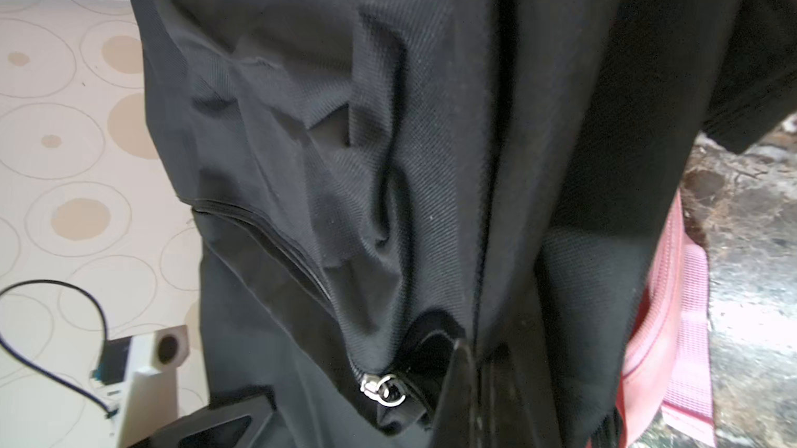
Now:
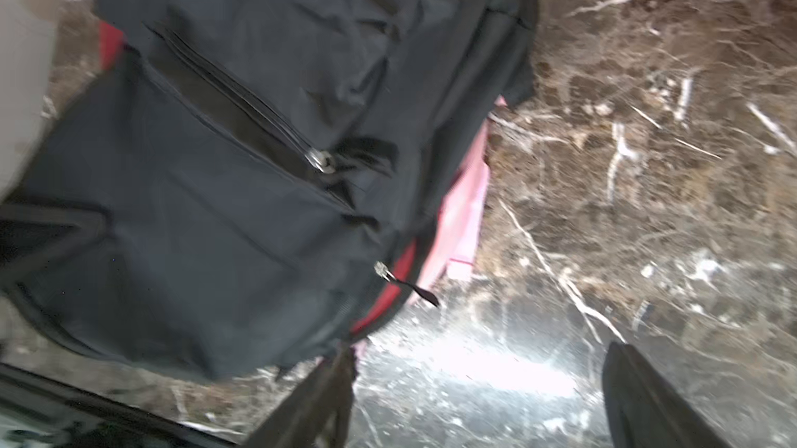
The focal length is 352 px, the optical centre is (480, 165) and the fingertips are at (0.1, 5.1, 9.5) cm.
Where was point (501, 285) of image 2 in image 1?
out of view
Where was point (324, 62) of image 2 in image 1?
[329, 200]
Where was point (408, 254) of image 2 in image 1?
out of view
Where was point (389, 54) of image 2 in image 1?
[385, 164]
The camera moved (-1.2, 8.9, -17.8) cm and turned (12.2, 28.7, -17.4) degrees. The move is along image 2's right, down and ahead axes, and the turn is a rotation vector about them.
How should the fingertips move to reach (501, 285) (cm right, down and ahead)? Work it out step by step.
Match in image 1: out of view, so can't triangulate
Depth by eye ≈ 35.4 cm
Right of the camera ≈ 2.1 cm
Down from the camera ≈ 11.3 cm
From the fingertips = (right, down, depth) - fingertips = (2.1, 11.3, 35.4) - (0.1, 5.1, 9.5) = (2.0, 6.2, 25.9) cm
Is that point where the fingertips would close? no
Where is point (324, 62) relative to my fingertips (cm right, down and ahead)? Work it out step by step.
Match in image 1: (329, 200)
Lens distortion: small
Corrected for the turn = (329, 200) rotated by (-12.2, -28.7, 17.4) degrees = (-3, 206)
Disparity in x = -3 - 324 = -327 px
Pixels from centre = -3 - 480 = -483 px
Depth = (focal length · move right - pixels from centre · move ahead) / disparity = (352 · (-1.2) - (-483) · (-17.8)) / (-327) = (-422.4 - 8597.4) / (-327) = -9019.8 / (-327) = 27.6 cm
Right of the camera ≈ -12.3 cm
Down from the camera ≈ -7.5 cm
From the fingertips = (right, down, depth) - fingertips = (-12.3, -7.5, 27.6) - (0.1, 5.1, 9.5) = (-12.4, -12.6, 18.1) cm
Is that point where the fingertips would close? no
